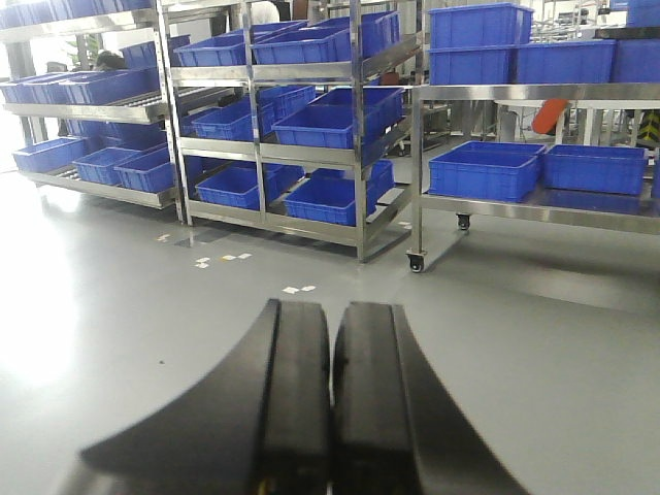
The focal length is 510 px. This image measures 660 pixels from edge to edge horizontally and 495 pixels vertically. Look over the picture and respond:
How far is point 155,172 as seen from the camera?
9.877 ft

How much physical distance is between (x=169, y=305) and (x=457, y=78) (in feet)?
4.866

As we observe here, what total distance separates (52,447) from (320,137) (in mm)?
1580

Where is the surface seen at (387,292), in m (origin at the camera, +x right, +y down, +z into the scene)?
(0.285, 0.282, 2.129)

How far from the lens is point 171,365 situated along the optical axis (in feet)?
5.566

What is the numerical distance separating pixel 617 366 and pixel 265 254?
158.1cm

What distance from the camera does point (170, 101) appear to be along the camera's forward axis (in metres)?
2.850

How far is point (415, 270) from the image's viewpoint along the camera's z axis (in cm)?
230.9

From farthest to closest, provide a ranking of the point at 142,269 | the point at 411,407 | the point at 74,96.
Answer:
the point at 74,96
the point at 142,269
the point at 411,407

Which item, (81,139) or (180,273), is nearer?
(180,273)

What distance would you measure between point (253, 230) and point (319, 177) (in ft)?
1.673

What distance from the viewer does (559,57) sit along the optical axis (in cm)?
185.7

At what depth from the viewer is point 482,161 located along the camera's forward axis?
99.32 inches

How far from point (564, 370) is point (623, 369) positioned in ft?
0.575

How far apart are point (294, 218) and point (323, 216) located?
179 mm

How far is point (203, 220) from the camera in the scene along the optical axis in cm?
315.5

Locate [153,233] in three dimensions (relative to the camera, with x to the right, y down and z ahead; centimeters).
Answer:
(-96.0, 5.1, 296.9)

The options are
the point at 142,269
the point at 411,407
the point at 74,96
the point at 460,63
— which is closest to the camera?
the point at 411,407

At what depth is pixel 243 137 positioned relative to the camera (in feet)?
8.951

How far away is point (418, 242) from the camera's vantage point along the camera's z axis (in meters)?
2.279

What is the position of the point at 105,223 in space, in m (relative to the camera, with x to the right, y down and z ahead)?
(-1.331, -0.010, 3.206)

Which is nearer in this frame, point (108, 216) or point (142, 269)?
point (142, 269)

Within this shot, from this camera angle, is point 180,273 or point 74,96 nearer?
point 180,273
